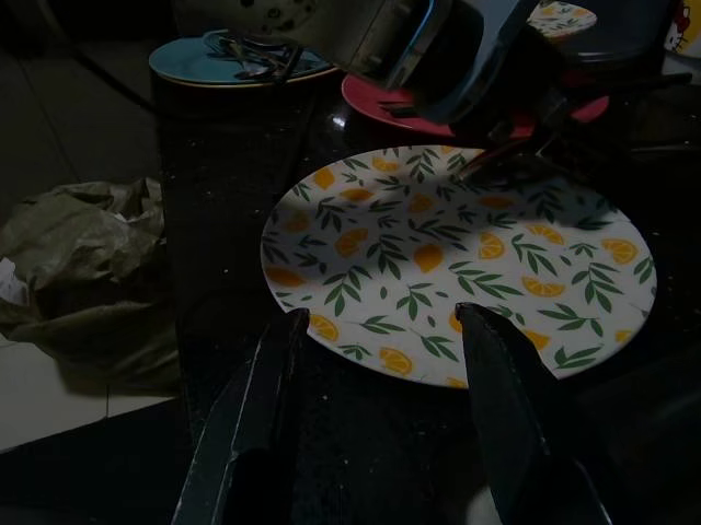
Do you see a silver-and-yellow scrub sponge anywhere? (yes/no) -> No.
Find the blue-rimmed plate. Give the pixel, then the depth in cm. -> (188, 61), 44.4 cm
